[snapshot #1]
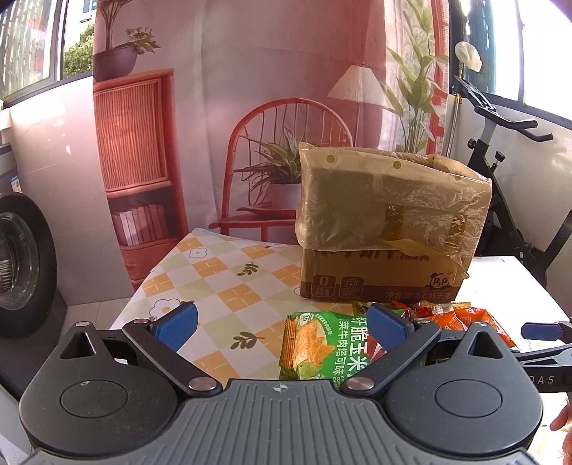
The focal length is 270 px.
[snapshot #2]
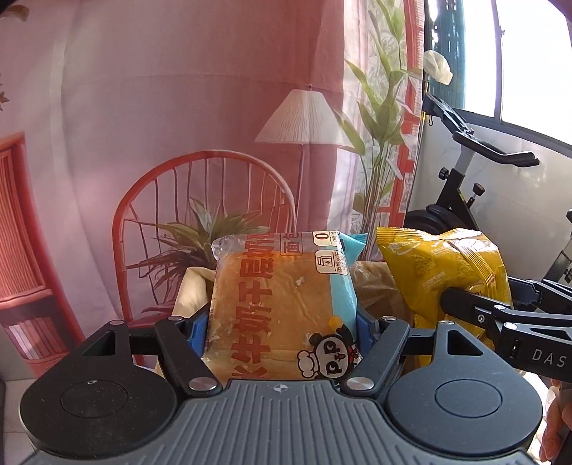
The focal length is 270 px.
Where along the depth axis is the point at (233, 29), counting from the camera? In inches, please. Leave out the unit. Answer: 14.4
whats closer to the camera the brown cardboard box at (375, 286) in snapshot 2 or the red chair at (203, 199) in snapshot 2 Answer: brown cardboard box
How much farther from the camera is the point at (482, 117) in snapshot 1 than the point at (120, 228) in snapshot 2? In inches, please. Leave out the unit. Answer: 26.1
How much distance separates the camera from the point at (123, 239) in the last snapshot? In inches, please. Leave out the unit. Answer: 16.8
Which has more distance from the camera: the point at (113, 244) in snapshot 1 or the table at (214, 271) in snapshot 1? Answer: point at (113, 244) in snapshot 1
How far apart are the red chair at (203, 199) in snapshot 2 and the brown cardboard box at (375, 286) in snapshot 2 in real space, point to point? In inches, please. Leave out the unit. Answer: 13.5
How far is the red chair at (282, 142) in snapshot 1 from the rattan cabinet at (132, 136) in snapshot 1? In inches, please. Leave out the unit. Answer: 15.8
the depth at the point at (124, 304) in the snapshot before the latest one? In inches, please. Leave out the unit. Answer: 41.4
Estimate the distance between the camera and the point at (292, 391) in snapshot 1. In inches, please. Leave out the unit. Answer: 2.3
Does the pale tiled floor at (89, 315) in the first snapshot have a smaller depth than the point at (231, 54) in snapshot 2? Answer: No.
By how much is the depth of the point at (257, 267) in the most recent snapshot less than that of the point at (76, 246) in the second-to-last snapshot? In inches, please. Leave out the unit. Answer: 29.8
